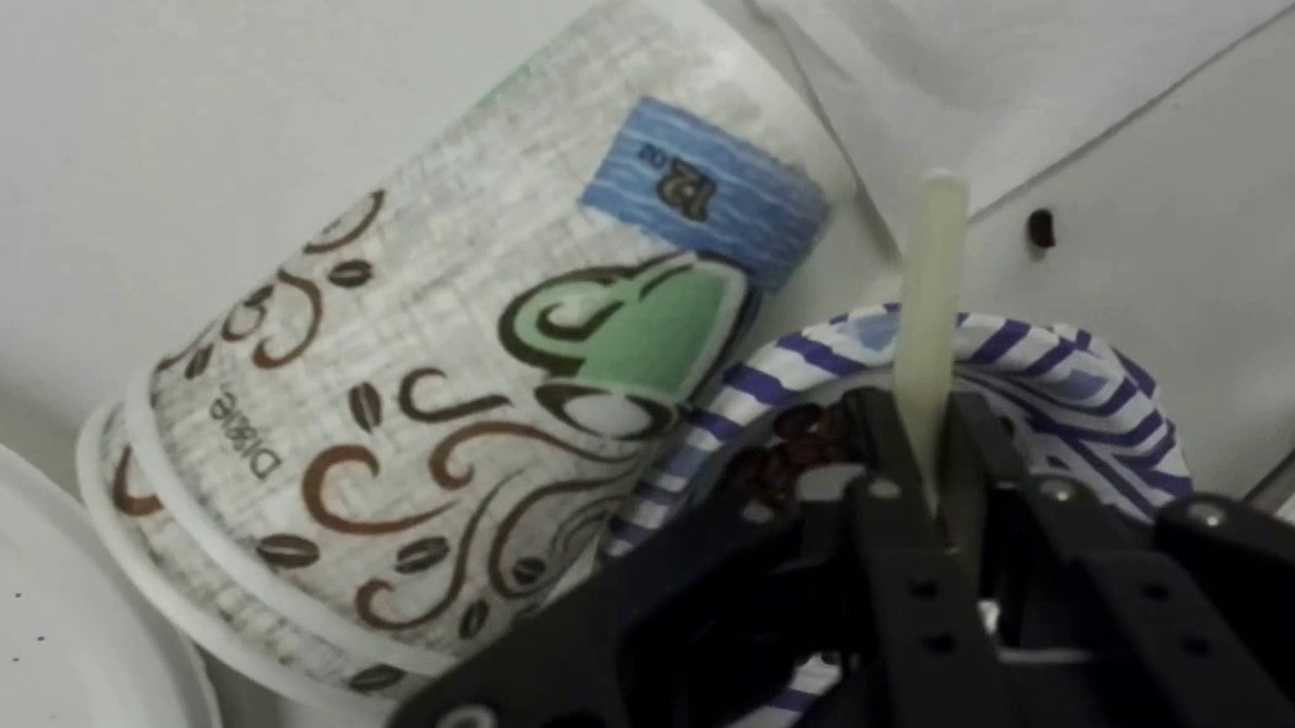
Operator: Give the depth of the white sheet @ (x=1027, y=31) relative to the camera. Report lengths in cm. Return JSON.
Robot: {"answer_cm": 20.9}
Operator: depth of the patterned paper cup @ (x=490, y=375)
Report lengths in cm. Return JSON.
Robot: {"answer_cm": 13.9}
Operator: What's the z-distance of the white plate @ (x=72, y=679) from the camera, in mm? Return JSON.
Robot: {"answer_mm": 224}
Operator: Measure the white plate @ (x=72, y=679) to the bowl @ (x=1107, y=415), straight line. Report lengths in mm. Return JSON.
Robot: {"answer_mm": 260}
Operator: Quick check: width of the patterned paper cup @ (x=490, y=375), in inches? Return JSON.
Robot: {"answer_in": 2.6}
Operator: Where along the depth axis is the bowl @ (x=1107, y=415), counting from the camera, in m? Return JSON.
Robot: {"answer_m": 0.206}
